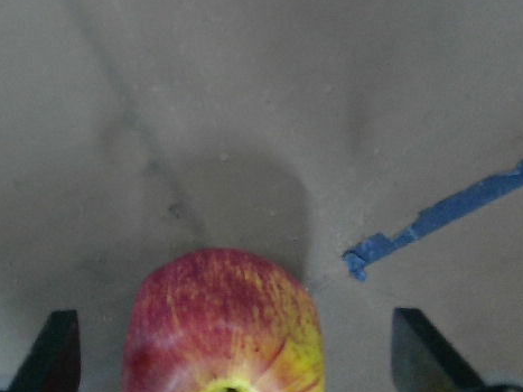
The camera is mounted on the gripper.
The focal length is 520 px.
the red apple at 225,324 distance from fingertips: 0.5 inches
